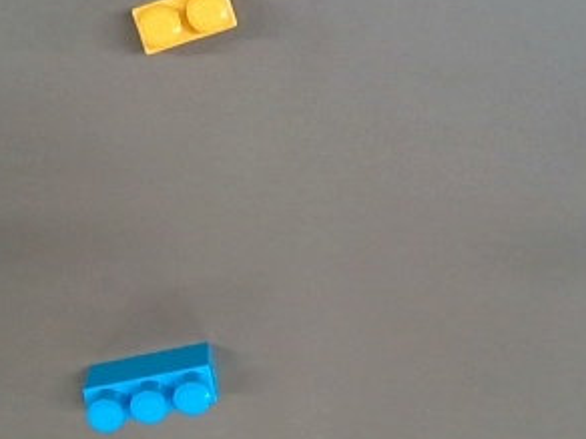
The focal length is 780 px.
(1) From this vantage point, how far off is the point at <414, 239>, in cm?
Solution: about 59.7 cm
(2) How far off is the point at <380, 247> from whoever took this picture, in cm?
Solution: about 59.6 cm
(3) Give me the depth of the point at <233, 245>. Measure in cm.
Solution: about 58.2 cm
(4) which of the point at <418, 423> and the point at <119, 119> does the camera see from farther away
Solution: the point at <418, 423>
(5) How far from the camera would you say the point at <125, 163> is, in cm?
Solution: about 55.2 cm
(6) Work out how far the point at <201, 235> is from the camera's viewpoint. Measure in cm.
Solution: about 57.7 cm
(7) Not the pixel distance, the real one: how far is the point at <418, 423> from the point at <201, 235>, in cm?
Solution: about 24.1 cm
